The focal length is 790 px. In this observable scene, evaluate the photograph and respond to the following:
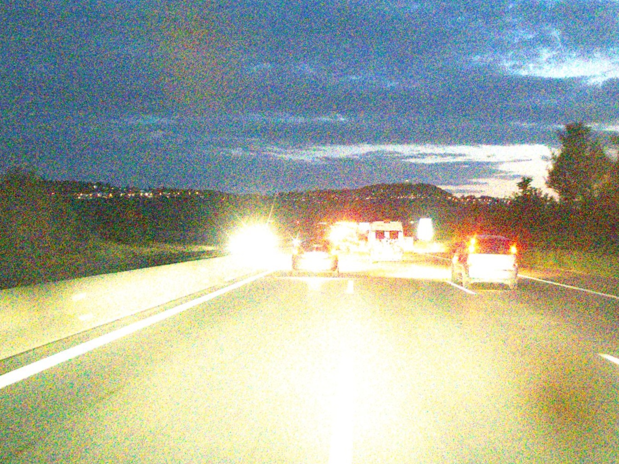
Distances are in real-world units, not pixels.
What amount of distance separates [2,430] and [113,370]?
2794 mm

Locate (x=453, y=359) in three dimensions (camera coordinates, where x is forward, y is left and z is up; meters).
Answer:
(10.15, -1.86, -1.57)

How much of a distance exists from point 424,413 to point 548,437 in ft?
3.82

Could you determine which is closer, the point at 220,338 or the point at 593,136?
the point at 220,338

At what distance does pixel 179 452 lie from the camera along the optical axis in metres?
5.74

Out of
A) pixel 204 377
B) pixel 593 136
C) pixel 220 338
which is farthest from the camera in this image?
pixel 593 136

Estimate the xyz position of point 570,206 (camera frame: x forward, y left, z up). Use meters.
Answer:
(58.30, -19.55, 1.79)

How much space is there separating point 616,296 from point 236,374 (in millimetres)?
15654

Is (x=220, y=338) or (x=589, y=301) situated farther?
(x=589, y=301)

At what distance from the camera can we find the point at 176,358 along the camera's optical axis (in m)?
9.92

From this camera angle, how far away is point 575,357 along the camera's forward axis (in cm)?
1007

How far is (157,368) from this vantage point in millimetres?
9156

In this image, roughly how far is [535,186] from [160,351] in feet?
228

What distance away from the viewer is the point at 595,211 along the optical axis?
161 ft

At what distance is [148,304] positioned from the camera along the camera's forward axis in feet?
54.2

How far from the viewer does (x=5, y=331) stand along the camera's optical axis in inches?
401

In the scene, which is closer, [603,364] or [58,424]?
[58,424]

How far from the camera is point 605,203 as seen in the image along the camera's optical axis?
48.2 metres

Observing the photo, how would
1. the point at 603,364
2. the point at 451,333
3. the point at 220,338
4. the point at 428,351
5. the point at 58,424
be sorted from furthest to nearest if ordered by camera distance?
1. the point at 451,333
2. the point at 220,338
3. the point at 428,351
4. the point at 603,364
5. the point at 58,424

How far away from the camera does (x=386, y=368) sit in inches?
368

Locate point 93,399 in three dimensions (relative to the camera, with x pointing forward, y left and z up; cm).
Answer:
(748, 200, -148)

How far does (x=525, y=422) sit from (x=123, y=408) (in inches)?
137

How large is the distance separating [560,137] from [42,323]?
180 feet
